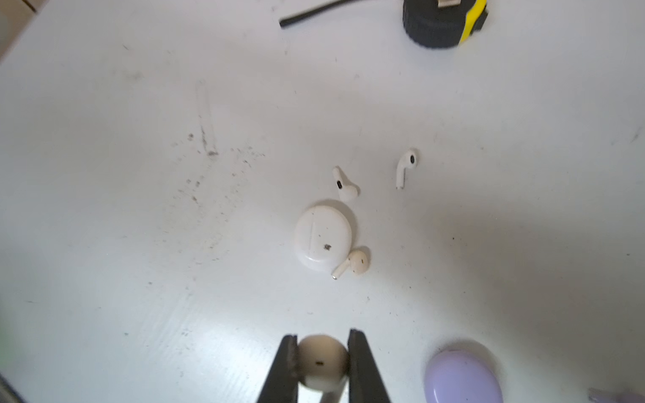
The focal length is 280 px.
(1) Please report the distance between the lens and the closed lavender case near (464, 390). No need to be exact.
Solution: 19 centimetres
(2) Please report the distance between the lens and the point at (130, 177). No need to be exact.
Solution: 29 centimetres
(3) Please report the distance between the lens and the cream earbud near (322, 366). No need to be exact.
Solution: 9 centimetres
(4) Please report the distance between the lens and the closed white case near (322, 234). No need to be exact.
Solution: 23 centimetres
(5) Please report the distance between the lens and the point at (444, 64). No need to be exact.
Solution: 26 centimetres
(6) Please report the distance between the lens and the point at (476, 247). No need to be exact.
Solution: 23 centimetres
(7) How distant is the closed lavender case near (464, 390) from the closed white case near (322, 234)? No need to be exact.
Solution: 13 centimetres
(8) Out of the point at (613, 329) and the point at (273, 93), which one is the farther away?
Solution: The point at (273, 93)
